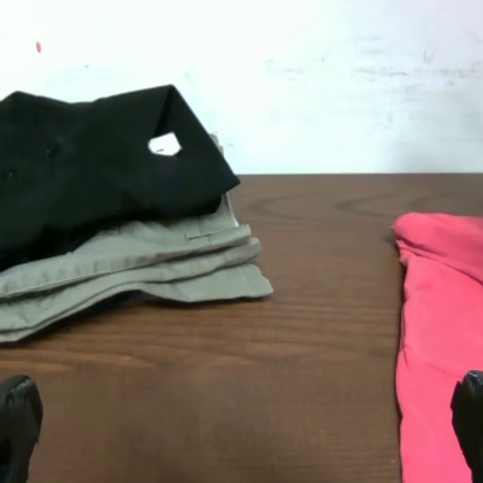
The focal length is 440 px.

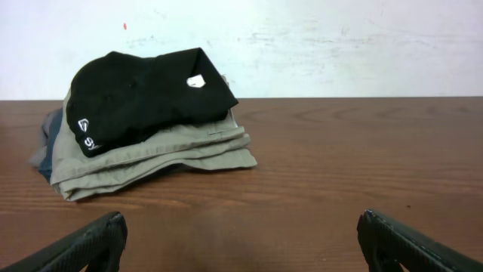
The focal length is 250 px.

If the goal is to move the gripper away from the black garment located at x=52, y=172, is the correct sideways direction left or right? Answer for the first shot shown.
right
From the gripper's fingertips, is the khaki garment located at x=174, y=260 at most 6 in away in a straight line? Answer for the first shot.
no
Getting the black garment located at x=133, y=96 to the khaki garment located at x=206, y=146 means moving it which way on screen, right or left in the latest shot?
right
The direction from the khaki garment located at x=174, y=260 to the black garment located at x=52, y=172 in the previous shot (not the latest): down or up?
up
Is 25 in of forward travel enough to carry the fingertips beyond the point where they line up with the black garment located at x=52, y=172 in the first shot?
yes
